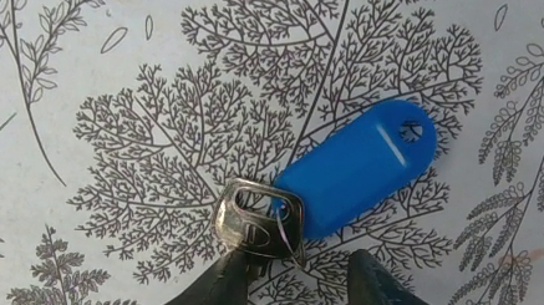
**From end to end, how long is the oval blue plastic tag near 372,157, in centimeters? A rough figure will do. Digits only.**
4

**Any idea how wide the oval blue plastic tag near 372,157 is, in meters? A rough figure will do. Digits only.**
0.02

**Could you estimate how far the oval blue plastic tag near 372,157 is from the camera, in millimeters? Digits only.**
141

